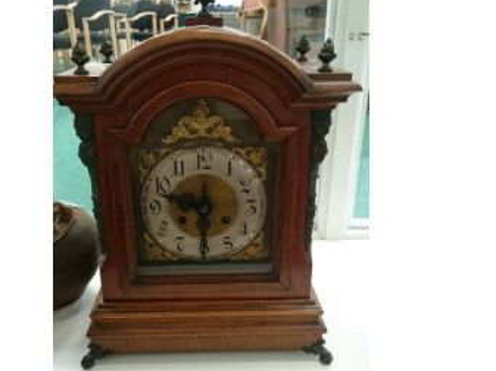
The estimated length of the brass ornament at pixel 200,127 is 82 mm.
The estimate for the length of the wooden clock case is 392 mm.
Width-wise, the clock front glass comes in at 174 mm.
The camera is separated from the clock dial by 726 mm.
